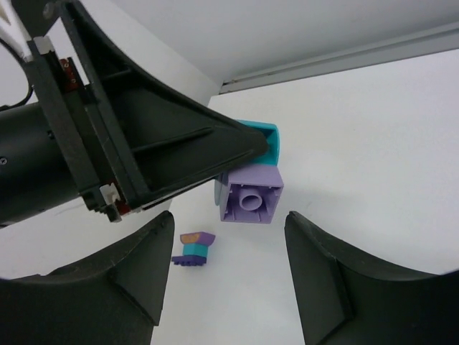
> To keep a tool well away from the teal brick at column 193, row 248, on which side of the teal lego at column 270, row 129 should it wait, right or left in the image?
right
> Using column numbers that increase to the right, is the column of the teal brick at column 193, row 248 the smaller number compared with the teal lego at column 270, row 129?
yes
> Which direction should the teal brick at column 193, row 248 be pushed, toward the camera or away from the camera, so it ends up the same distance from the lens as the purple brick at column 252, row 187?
toward the camera
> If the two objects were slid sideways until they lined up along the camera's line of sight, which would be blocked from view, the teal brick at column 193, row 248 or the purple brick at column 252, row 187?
the teal brick
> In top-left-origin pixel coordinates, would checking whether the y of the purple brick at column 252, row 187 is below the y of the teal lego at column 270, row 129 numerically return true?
no
